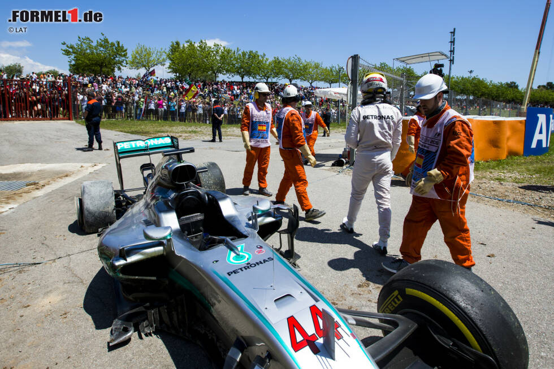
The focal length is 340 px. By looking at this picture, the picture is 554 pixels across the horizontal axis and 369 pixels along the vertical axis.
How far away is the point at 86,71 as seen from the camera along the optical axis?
41938 millimetres

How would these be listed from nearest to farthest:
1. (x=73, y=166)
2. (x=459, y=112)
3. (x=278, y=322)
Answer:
(x=278, y=322) → (x=73, y=166) → (x=459, y=112)

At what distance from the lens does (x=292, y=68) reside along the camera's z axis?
192 ft

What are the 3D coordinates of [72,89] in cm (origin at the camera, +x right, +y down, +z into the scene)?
(-1195, -557, 1978)

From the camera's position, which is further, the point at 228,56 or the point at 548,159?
the point at 228,56

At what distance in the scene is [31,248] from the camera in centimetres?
435

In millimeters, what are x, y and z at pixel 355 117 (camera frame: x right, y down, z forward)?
(954, -820, 4133)

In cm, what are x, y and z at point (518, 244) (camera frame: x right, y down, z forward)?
(313, 78, 441)

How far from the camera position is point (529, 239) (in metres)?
4.56

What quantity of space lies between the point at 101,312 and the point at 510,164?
11.1m

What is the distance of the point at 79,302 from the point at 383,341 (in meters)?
2.83

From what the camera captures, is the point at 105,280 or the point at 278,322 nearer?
the point at 278,322

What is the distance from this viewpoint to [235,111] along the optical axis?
25.1 metres

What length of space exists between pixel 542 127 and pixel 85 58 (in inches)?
1780

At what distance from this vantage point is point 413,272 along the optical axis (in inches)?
87.1

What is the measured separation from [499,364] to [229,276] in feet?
5.27

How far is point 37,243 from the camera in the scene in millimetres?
4496

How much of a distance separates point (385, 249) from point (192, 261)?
8.25 feet

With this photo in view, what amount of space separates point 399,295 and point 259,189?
15.2ft

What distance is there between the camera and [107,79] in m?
28.3

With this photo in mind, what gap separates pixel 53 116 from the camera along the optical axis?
19.3 m

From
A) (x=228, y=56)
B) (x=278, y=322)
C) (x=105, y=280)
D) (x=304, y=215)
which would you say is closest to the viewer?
(x=278, y=322)

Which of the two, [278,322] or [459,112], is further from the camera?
[459,112]
